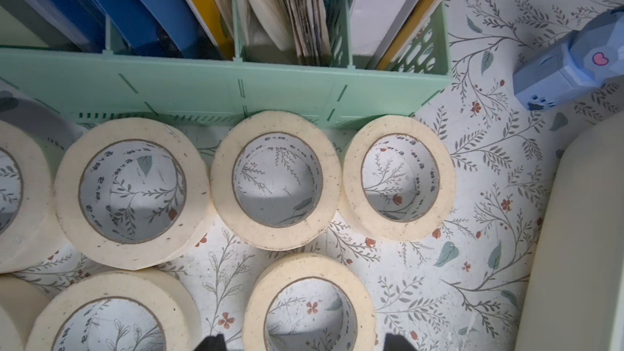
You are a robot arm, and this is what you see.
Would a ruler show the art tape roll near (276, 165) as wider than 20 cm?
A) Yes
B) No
B
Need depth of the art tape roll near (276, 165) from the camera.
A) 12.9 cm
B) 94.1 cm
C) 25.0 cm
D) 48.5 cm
C
